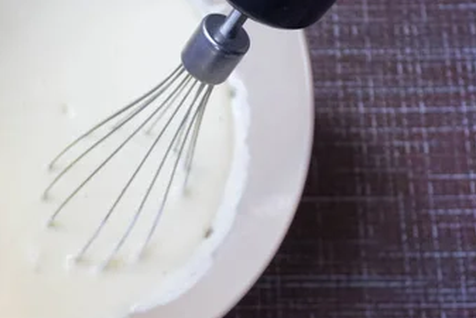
distance camera the metal whisk at <151, 113>
Measure in centimeters. -> That's 47.7 cm.
